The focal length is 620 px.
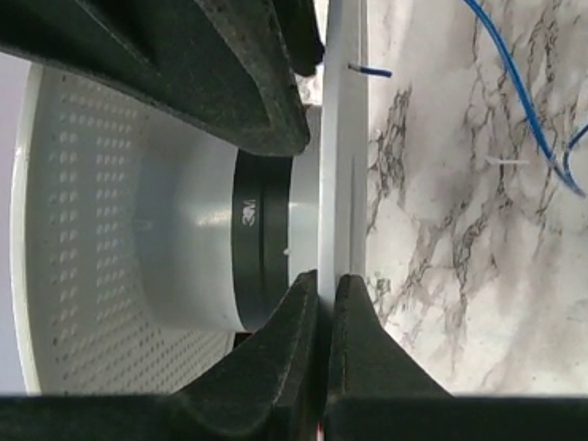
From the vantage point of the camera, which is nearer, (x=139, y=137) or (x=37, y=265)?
(x=37, y=265)

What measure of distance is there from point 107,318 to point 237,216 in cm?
4.5

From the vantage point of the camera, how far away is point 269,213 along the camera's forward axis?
0.603 feet

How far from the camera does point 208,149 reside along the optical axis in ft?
0.628

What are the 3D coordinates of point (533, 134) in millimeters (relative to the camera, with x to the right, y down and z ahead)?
(124, -45, 311)

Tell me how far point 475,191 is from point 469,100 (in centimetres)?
5.1

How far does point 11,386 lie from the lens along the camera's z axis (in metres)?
0.751

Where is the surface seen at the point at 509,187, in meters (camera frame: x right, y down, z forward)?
(0.116, -0.018, 0.326)

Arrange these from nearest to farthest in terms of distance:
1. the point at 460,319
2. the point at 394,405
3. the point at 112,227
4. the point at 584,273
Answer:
1. the point at 394,405
2. the point at 112,227
3. the point at 584,273
4. the point at 460,319

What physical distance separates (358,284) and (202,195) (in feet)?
0.226

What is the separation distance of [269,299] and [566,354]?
0.649 feet

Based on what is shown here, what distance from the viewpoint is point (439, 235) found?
0.366m

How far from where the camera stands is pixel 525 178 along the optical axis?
318 mm

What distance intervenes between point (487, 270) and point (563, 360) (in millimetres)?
63

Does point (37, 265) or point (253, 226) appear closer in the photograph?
point (37, 265)

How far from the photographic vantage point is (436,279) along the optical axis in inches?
14.61

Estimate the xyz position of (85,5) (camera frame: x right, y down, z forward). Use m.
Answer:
(-0.032, -0.033, 0.098)

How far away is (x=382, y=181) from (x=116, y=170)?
0.794 feet

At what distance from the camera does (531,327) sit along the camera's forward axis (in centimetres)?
32.7

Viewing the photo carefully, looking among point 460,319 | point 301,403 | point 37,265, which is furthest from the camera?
point 460,319

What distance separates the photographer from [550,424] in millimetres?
31

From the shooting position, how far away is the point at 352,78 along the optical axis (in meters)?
0.151

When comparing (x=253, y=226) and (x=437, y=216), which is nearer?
(x=253, y=226)
